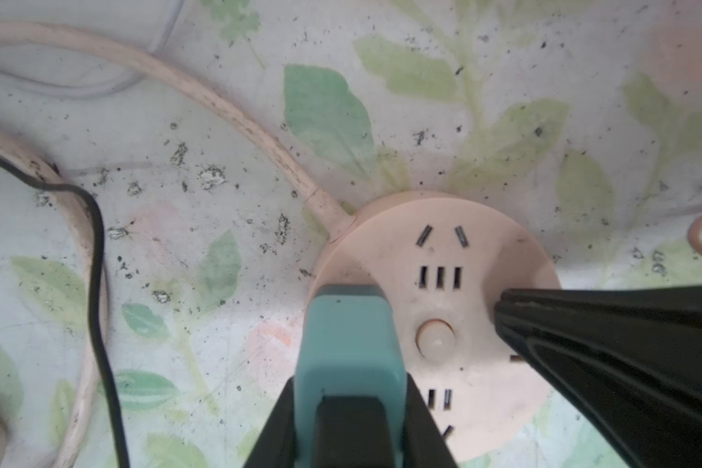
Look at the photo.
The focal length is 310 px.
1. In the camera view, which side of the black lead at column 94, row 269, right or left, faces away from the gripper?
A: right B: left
B
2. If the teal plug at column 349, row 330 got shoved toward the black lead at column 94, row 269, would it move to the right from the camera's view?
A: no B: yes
A
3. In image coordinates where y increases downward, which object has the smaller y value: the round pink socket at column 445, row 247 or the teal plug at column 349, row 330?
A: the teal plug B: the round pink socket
B
